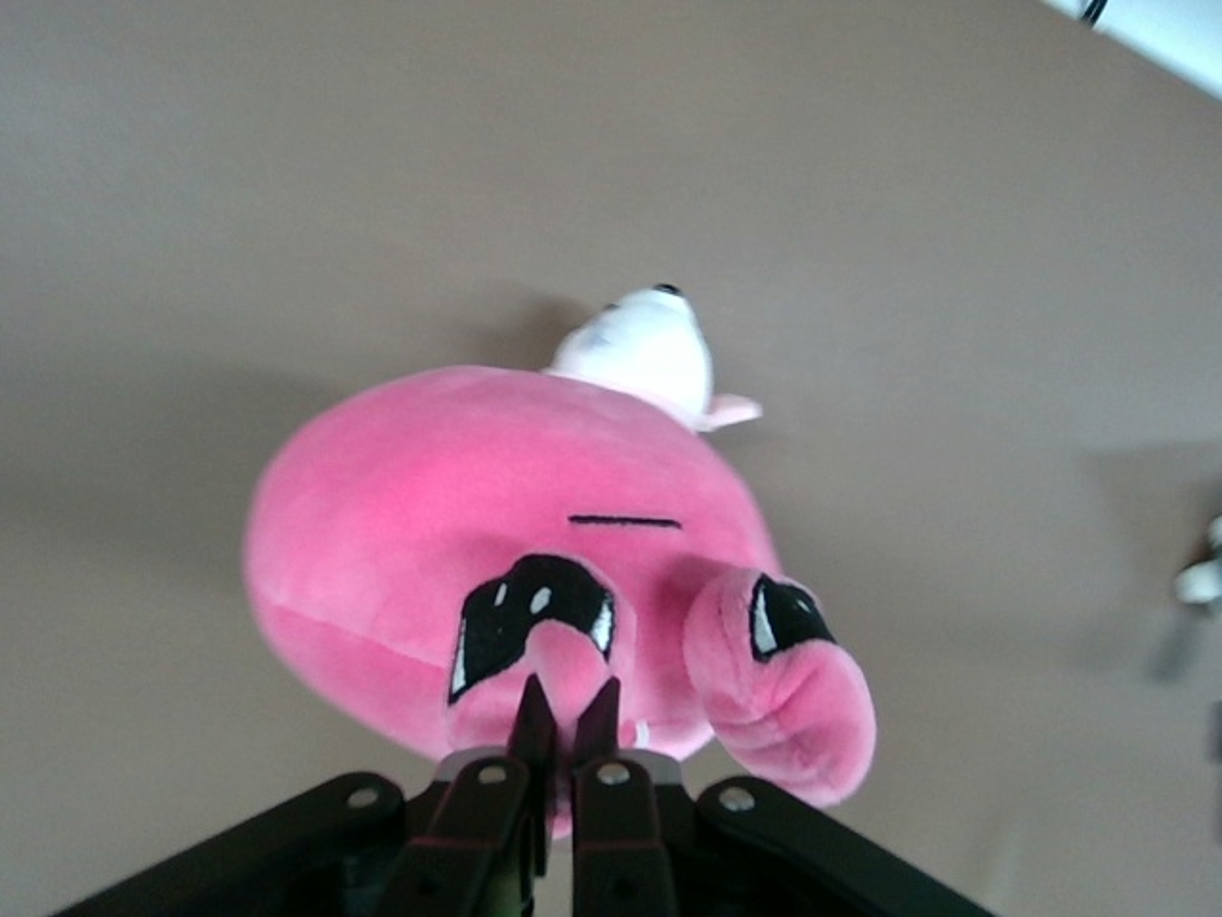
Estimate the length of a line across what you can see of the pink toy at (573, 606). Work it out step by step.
Actual size: about 13.3 cm
Edges: (329, 698), (767, 534)
Size in pixels = sqrt((767 - 329)^2 + (698 - 534)^2) = 468 px
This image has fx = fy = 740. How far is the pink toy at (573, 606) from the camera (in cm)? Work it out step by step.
Distance from the camera = focal length * actual size / size in pixels = 740 * 13.3 / 468 = 21.0 cm
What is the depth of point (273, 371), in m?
0.551
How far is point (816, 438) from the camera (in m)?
0.672
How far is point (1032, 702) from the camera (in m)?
0.792
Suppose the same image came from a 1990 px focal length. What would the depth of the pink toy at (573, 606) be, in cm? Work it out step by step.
Distance from the camera = focal length * actual size / size in pixels = 1990 * 13.3 / 468 = 56.6 cm
